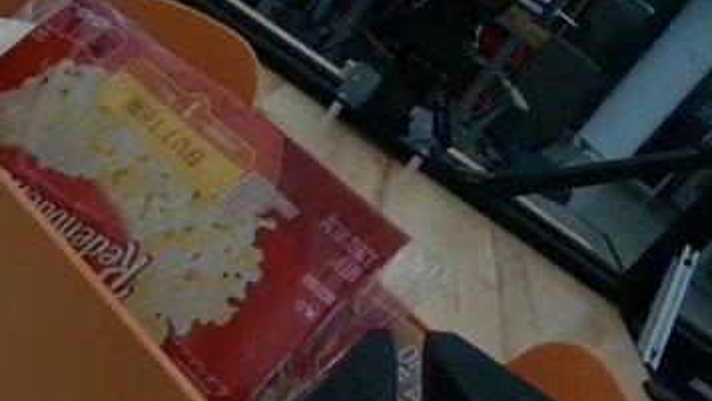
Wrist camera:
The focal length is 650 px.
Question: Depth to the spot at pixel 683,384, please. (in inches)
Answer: About 29.5 in from the camera.

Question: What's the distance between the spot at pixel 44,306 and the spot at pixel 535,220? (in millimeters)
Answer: Best guess: 684 mm.

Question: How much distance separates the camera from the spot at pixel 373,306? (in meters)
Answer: 0.176 m or so.

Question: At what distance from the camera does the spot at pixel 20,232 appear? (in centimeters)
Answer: Depth: 14.7 cm.

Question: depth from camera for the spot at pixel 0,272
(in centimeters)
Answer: Looks like 15.5 cm.

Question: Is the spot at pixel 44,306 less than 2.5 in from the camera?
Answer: Nope.

